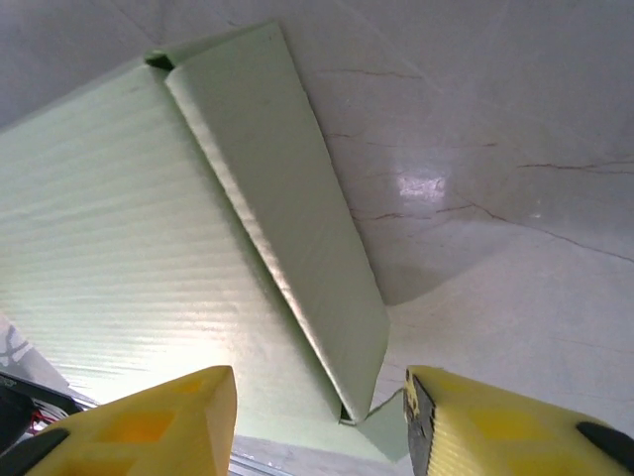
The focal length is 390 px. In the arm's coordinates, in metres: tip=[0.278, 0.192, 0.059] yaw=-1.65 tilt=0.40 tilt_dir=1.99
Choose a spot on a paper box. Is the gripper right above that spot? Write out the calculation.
Paper box: pixel (179, 238)
Going straight down, the gripper lands at: (337, 339)
Offset right in the image ≈ -0.036 m
Offset up in the image ≈ 0.031 m
Image right, in the arm's axes = (cos(yaw), sin(yaw)) = (cos(-1.65), sin(-1.65)) = (-0.079, -0.997)
Image up, in the arm's axes = (-sin(yaw), cos(yaw)) = (0.997, -0.079)
Move = offset right × image right + offset up × image up = -0.036 × (-0.079, -0.997) + 0.031 × (0.997, -0.079) = (0.034, 0.033) m
New position = tip + move = (0.278, 0.192) + (0.034, 0.033) = (0.312, 0.225) m
Distance to move = √(0.034² + 0.033²) = 0.047 m
Lined up (within 0.02 m)? 0.047 ≥ 0.02, so no
